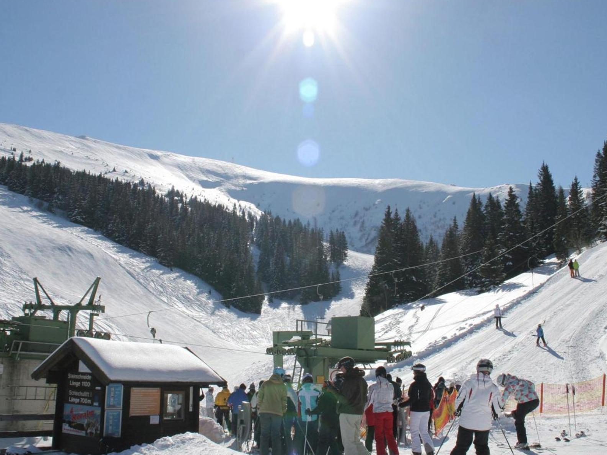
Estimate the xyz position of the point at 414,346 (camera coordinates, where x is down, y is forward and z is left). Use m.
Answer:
(8.01, 37.03, -7.45)

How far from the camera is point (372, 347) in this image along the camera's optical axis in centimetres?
2673

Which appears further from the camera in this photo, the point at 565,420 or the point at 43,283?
the point at 43,283

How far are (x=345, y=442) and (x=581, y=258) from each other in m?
44.5

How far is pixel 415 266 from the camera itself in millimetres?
67004

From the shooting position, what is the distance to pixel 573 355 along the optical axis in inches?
1000

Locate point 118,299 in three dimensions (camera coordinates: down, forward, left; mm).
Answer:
(8269, 62585, 21045)

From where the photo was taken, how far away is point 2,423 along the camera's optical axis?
809 inches

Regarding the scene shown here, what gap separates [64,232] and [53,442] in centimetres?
6877

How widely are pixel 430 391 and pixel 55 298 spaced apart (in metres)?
51.7

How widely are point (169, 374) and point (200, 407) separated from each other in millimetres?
14160

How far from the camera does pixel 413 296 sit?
214 feet

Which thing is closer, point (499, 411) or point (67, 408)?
point (499, 411)

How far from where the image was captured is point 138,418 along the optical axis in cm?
1324

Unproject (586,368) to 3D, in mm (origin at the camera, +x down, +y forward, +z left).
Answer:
(6020, 23456, -12065)

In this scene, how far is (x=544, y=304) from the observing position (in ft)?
118

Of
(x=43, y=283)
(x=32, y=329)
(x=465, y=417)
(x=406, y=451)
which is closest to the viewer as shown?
(x=465, y=417)

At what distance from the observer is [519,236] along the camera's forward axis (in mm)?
60321

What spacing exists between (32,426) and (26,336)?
422 cm

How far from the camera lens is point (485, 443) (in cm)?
802

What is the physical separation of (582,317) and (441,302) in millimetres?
21168

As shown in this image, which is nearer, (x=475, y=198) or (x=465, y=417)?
(x=465, y=417)

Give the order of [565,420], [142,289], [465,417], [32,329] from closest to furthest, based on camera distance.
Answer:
[465,417], [565,420], [32,329], [142,289]
